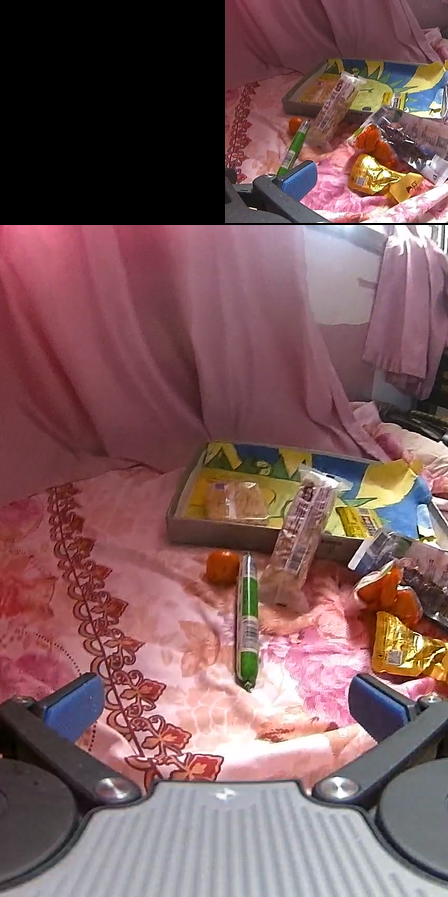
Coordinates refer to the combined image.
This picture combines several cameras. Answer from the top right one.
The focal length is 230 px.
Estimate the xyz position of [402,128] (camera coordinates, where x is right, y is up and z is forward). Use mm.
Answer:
(110, -30, 371)

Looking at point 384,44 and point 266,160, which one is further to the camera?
point 384,44

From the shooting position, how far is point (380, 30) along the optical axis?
0.750 metres

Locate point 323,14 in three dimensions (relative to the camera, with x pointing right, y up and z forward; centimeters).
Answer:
(-5.7, 32.7, 73.1)

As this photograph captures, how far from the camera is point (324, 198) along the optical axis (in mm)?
308

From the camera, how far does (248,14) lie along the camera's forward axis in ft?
2.120

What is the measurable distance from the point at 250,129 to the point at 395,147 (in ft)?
1.007

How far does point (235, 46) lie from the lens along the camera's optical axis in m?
0.712

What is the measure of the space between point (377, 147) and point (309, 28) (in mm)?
532

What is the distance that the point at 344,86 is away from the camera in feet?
1.379

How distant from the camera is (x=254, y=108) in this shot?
526 mm

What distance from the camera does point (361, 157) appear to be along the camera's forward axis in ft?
1.141

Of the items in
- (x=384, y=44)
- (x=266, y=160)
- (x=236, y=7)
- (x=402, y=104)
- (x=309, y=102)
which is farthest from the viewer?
(x=384, y=44)

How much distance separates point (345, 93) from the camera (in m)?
0.413

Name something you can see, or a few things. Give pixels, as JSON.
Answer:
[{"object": "tray", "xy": [300, 100]}]

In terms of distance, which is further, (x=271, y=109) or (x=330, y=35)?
(x=330, y=35)

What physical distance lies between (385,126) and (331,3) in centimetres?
49.9

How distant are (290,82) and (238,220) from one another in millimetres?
596
